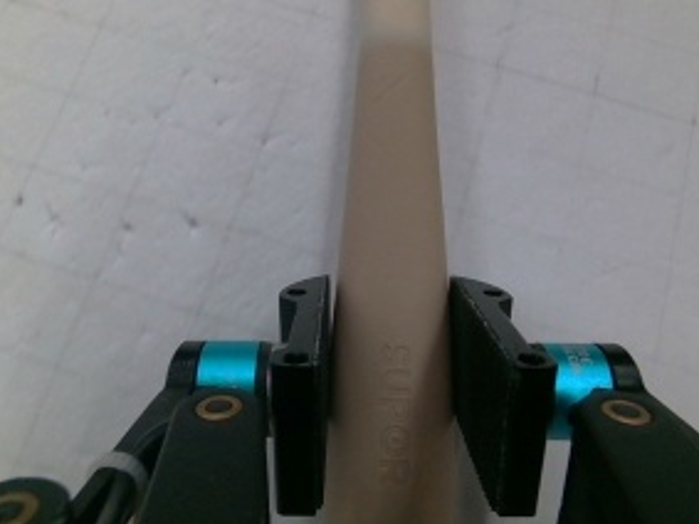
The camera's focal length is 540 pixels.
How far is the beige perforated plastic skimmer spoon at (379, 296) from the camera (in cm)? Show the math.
Real size: about 1.8 cm
Endpoints: (339, 296), (445, 296)
Apparent size = 445 - 339 = 106 px
Distance from the camera = focal length * real size / apparent size = 540 * 1.8 / 106 = 9.2 cm
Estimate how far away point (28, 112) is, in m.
0.12
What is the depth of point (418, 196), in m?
0.10
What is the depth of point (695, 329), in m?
0.12
